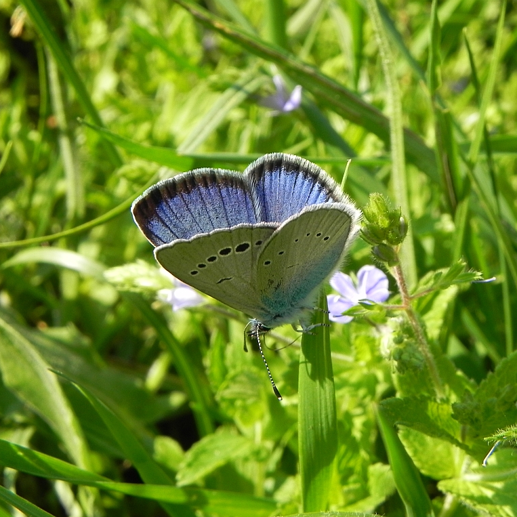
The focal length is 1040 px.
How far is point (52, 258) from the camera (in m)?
0.19
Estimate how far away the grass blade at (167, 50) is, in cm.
29.0
